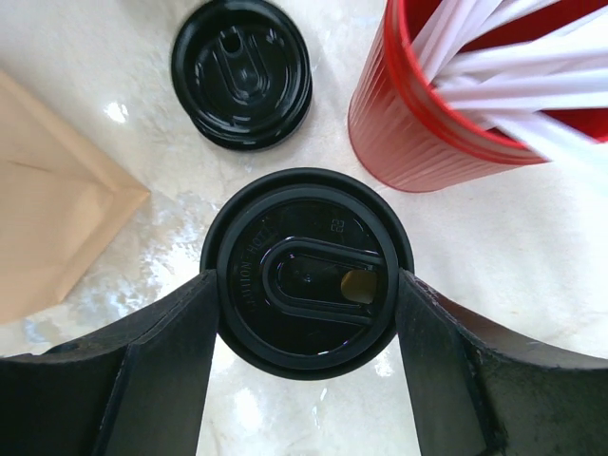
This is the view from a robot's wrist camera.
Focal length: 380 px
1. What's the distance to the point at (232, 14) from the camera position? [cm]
23.6
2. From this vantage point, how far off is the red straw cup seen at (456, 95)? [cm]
17.7
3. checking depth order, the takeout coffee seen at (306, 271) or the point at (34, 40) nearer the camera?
takeout coffee seen at (306, 271)
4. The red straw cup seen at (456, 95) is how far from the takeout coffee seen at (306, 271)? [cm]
11.1
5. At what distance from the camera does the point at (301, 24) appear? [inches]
11.0
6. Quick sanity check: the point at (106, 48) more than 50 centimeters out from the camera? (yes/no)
no
